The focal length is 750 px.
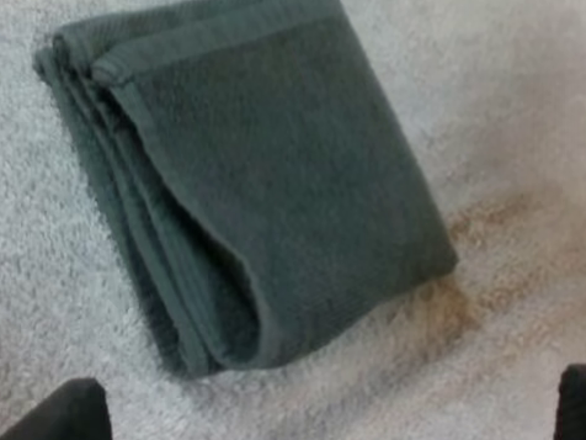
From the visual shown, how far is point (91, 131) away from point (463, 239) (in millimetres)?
193

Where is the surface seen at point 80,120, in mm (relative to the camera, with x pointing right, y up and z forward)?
(-74, 35, 264)

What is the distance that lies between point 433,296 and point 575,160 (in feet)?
0.536

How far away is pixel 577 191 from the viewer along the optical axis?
1.464ft

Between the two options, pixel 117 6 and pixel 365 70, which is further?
pixel 365 70

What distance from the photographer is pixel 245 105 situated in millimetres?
289

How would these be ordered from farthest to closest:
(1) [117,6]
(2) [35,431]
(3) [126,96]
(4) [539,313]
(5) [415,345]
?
(4) [539,313] > (5) [415,345] > (1) [117,6] > (3) [126,96] > (2) [35,431]

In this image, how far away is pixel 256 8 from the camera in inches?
12.16

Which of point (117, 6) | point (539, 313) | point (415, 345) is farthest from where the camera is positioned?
point (539, 313)

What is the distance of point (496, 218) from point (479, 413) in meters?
0.103

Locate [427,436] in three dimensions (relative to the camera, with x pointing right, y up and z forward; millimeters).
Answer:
(58, -94, 324)

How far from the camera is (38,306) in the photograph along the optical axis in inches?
9.44

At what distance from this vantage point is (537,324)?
390mm

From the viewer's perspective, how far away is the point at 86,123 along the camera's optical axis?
0.264 meters

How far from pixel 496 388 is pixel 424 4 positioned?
0.201m

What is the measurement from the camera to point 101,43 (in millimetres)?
270

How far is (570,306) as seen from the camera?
1.353ft

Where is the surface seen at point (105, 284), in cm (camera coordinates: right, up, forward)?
(-6.4, -2.2, 25.5)

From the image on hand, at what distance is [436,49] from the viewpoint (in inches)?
15.65

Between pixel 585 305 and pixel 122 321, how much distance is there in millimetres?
278

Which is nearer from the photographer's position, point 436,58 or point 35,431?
point 35,431

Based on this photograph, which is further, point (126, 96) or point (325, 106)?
point (325, 106)

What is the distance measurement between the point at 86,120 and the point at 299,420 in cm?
13.6
